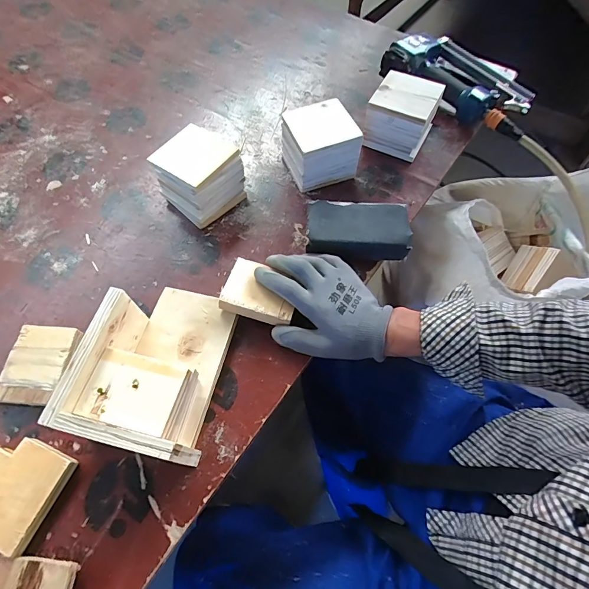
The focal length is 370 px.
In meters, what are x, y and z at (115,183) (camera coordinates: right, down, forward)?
(-0.277, -0.172, 0.575)

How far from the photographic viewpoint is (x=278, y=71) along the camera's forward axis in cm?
67.9

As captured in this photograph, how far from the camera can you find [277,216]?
0.545m

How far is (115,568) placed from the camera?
0.354 metres

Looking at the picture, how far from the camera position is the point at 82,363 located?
0.357 metres

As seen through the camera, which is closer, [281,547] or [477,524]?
[477,524]

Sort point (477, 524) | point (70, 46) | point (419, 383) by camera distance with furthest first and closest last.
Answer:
1. point (70, 46)
2. point (419, 383)
3. point (477, 524)

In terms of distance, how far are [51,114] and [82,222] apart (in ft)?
0.823

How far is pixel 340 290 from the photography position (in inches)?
17.67

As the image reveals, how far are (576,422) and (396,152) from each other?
442 millimetres

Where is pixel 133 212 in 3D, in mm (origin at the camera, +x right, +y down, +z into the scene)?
(-240, -122, 552)

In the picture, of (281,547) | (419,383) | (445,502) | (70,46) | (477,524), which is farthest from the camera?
(70,46)

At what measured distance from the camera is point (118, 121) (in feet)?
2.068

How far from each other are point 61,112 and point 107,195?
215 mm

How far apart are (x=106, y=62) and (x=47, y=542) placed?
768 millimetres

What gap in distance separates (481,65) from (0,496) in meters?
0.903

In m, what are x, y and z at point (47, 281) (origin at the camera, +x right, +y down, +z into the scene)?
(-0.333, -0.017, 0.500)

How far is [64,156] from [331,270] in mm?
484

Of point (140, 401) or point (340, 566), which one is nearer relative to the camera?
point (140, 401)

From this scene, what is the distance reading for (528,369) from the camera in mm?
385

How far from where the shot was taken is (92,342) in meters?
0.365

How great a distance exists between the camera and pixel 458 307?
42.3cm

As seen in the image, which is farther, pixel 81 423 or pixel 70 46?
pixel 70 46
